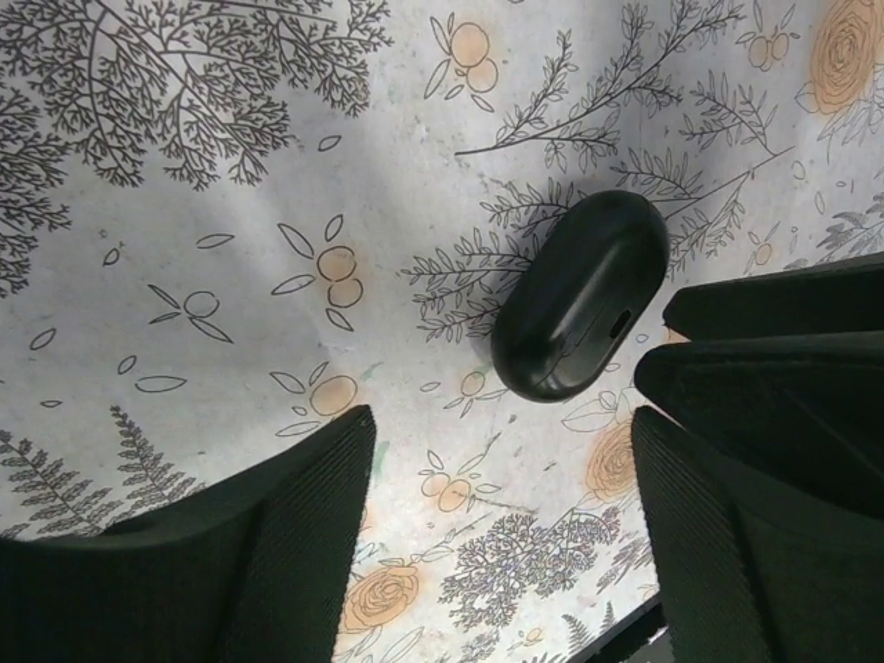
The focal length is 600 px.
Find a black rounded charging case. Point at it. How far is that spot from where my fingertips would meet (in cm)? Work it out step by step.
Where the fingertips would meet: pixel (505, 412), depth ≈ 14.9 cm
Black rounded charging case: pixel (590, 282), depth ≈ 16.1 cm
Ahead = object depth − fingertip depth = 16.1 − 14.9 = 1.2 cm
Right of the fingertips ≈ 2.3 cm
Down from the fingertips ≈ -3.4 cm
Distance = √(ahead² + right² + down²) = √(1.2² + 2.3² + (-3.4)²) = 4.3 cm
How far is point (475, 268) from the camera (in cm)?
16.7
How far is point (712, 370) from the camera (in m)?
0.145
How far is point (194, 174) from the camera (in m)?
0.121
